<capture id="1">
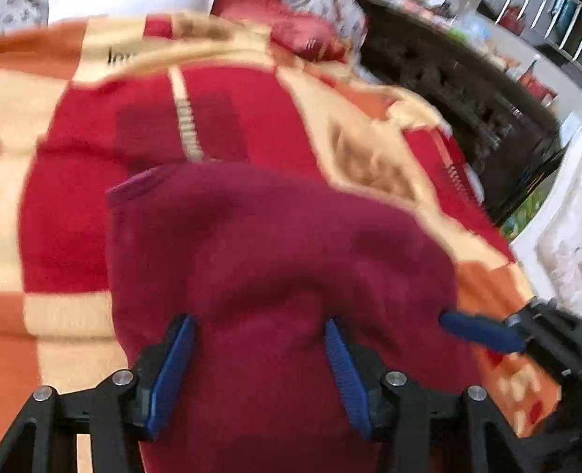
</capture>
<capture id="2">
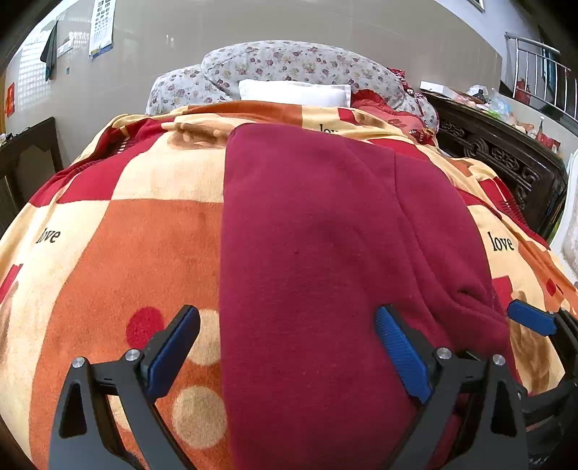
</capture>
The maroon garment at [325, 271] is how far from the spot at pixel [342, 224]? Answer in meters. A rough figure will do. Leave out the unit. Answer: 0.03
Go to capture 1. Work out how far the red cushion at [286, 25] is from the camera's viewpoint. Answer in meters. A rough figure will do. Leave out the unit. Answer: 0.59
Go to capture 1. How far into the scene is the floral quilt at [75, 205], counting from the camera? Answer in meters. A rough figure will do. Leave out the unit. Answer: 0.12
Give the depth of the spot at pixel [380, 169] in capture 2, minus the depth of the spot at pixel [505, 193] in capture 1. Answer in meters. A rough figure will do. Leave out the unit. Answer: -0.58
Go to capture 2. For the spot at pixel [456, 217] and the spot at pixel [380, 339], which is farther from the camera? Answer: spot at pixel [456, 217]
